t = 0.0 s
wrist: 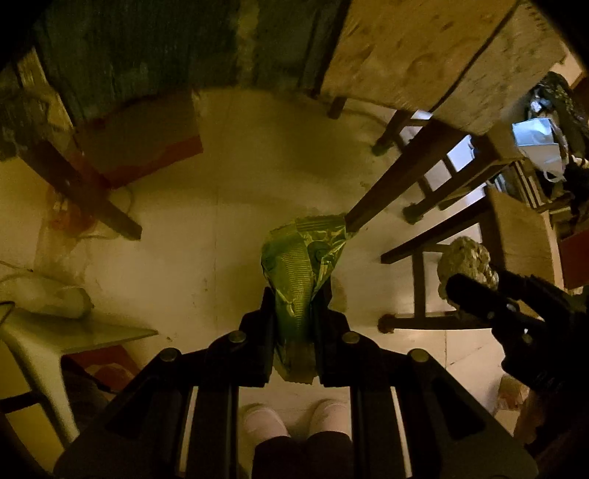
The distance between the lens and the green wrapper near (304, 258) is 4 inches.
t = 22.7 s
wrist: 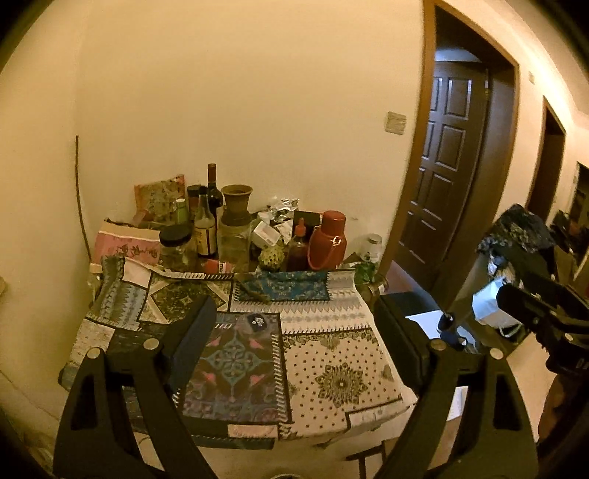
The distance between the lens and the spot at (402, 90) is 27 inches.
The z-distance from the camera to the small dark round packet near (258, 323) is 19 inches.
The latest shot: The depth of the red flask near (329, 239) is 23 inches.
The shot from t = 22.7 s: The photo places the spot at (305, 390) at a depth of 14 inches.
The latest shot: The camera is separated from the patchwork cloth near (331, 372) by 15 inches.
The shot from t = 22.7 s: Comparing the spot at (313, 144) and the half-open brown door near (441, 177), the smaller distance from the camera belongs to the spot at (313, 144).
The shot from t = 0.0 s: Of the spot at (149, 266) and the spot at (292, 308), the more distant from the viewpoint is the spot at (149, 266).
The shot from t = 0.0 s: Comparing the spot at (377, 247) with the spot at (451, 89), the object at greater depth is the spot at (377, 247).
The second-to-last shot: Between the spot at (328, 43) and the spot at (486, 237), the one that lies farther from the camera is the spot at (486, 237).
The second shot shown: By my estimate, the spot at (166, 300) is 19 inches from the camera.
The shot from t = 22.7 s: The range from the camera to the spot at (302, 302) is 22 inches.
